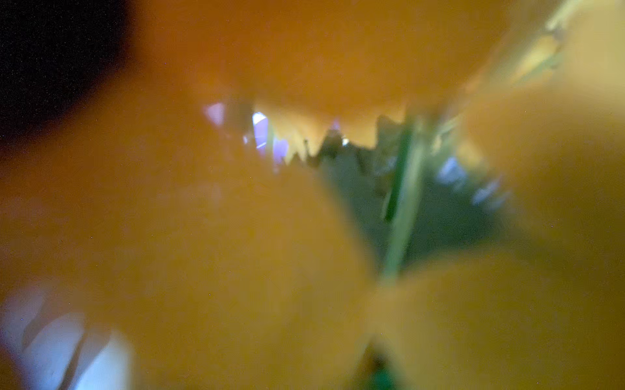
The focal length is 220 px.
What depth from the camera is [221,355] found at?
0.218 feet

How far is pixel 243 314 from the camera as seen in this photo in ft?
0.294

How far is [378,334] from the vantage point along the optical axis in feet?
0.245

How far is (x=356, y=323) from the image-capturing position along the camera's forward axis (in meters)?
0.088

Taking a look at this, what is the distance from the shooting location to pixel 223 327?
86 millimetres

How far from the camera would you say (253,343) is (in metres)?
0.083

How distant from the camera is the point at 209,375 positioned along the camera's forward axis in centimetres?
6.0

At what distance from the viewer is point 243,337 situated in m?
0.081

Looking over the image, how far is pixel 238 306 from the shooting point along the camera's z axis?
0.091 m
